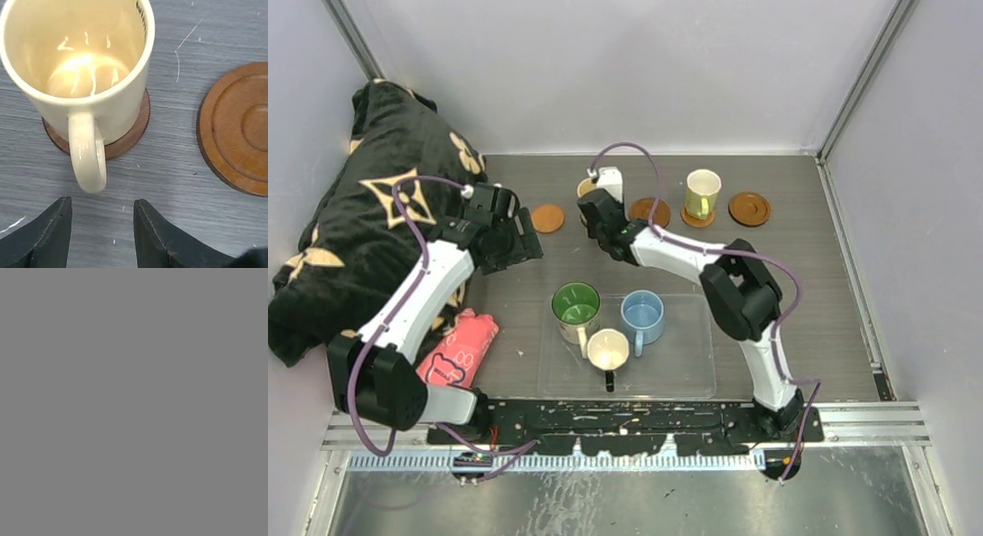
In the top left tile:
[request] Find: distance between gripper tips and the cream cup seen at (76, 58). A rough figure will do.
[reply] roughly 13 centimeters
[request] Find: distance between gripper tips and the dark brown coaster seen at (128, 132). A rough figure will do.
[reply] roughly 10 centimeters
